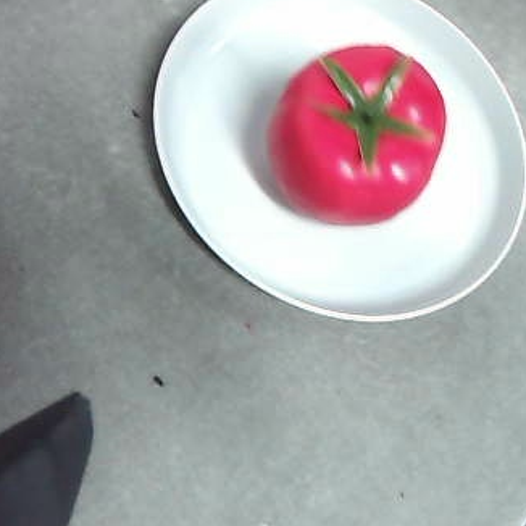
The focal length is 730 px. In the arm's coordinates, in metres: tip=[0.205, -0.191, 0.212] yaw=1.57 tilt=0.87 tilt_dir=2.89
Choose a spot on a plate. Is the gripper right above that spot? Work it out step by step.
Plate: pixel (225, 89)
Where the gripper would land: (230, 524)
Gap right in the image ≈ -0.020 m
Gap up in the image ≈ 0.193 m
Image right, in the arm's axes = (cos(yaw), sin(yaw)) = (cos(1.57), sin(1.57)) = (0.001, 1.000)
Image up, in the arm's axes = (-sin(yaw), cos(yaw)) = (-1.000, 0.001)
Move = gap right × image right + gap up × image up = -0.020 × (0.001, 1.000) + 0.193 × (-1.000, 0.001) = (-0.193, -0.020) m
Goal = tip + move = (0.205, -0.191) + (-0.193, -0.020) = (0.012, -0.211) m
Distance to move = √((-0.193)² + (-0.020)²) = 0.194 m
Lined up (within 0.02 m)? 0.194 ≥ 0.02, so no
